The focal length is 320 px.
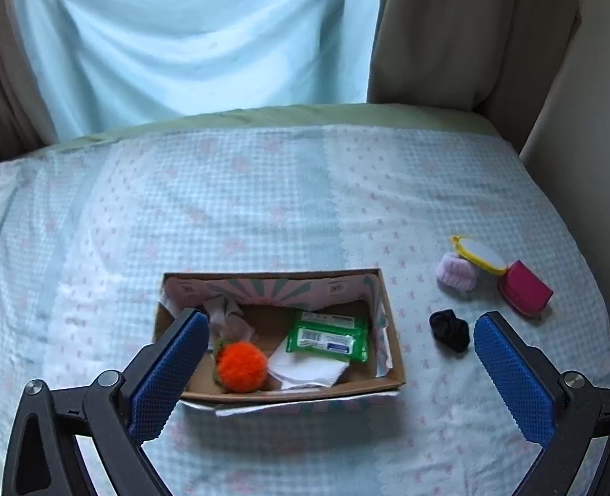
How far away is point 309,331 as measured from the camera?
456 millimetres

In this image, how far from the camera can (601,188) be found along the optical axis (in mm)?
544

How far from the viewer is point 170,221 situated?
60.7cm

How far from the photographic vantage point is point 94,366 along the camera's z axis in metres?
0.442

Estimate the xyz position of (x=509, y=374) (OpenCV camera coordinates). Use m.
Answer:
(0.062, 0.042, 0.078)

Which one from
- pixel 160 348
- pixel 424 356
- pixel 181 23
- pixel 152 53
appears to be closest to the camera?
pixel 160 348

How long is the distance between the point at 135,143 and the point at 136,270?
1.300ft

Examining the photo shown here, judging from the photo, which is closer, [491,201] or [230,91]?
[491,201]

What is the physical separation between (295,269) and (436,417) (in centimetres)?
33.9

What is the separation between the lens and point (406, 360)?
1.491ft

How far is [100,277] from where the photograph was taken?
0.538 metres

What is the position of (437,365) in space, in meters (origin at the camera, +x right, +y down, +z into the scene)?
(0.203, 0.190, 0.444)

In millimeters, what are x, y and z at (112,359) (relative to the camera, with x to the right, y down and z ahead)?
(-339, 199, 452)

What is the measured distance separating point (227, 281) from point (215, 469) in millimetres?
287

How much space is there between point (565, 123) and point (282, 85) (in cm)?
93.6

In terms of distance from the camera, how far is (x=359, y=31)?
31.84 inches

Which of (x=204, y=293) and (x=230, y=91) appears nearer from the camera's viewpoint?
(x=204, y=293)

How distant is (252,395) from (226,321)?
0.130 m

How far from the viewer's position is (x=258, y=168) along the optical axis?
2.217 ft

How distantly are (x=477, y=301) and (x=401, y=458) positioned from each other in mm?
302

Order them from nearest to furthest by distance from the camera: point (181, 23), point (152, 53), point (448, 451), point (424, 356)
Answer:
point (448, 451) → point (424, 356) → point (181, 23) → point (152, 53)

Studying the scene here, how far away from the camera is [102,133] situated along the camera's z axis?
784mm

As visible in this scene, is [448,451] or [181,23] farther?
[181,23]
